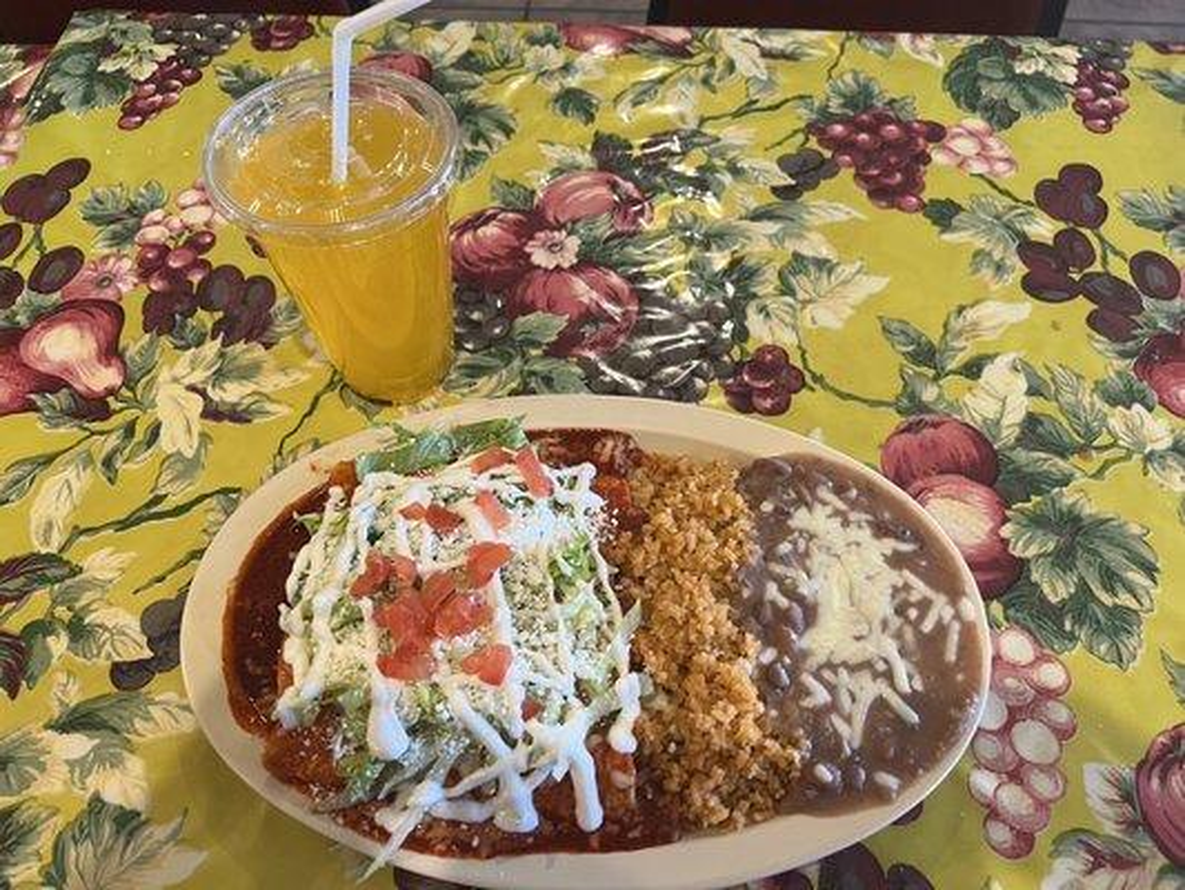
Q: I'd like the real length of the food on plate seen at (590, 639), please. Give it in centimetres. Digits only.
A: 26
Q: Give the true size of the cup rim along its longest axis. Give it in centimetres. Digits only.
A: 10
Q: Is the clear plastic cup's width under 22cm? Return a boolean.
A: True
Q: Estimate depth: the food on plate seen at (590, 639). Give it in centimetres. Digits only.
A: 62
